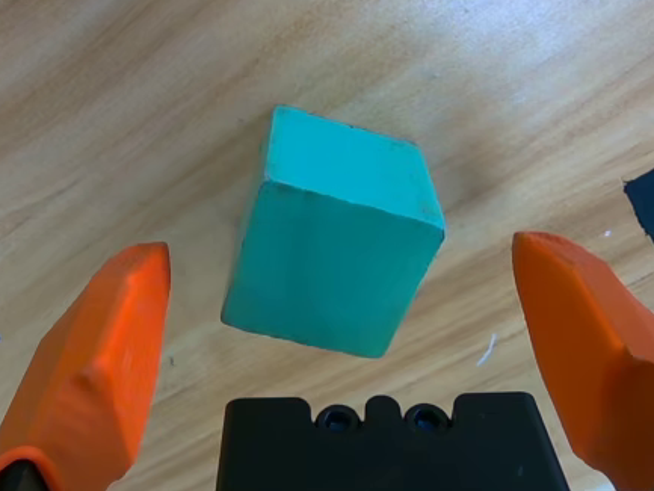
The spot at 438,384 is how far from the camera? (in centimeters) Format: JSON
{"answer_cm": 20.8}
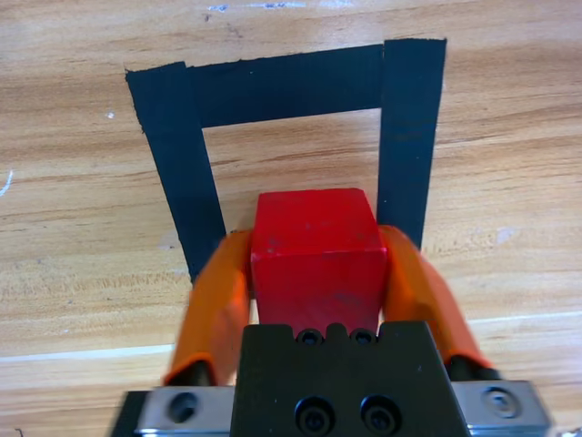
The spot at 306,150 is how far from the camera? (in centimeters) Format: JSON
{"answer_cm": 12.9}
